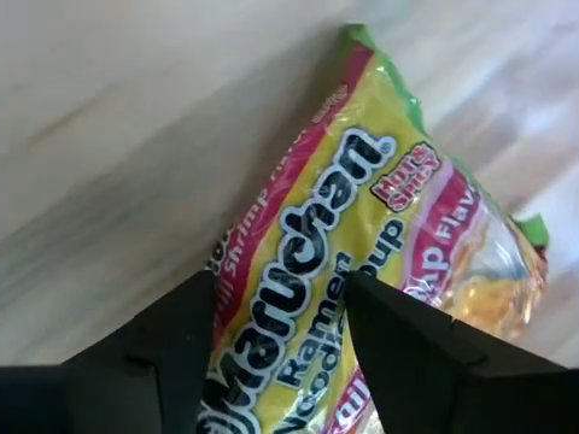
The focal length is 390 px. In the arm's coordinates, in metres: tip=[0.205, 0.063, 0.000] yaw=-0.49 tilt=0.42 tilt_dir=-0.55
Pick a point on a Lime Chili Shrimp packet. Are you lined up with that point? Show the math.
Lime Chili Shrimp packet: pixel (369, 205)
Spot straight below the gripper: (279, 289)
Gap right in the picture ≈ 0.021 m
Gap up in the picture ≈ 0.025 m
Picture right, in the arm's axes = (cos(yaw), sin(yaw)) = (cos(-0.49), sin(-0.49)) = (0.882, -0.471)
Picture up, in the arm's axes = (-sin(yaw), cos(yaw)) = (0.471, 0.882)
Move = gap right × picture right + gap up × picture up = 0.021 × (0.882, -0.471) + 0.025 × (0.471, 0.882) = (0.030, 0.012) m
Goal = tip + move = (0.205, 0.063) + (0.030, 0.012) = (0.235, 0.075) m
Distance to move = √(0.030² + 0.012²) = 0.032 m
Lined up (within 0.02 m)? 0.032 ≥ 0.02, so no
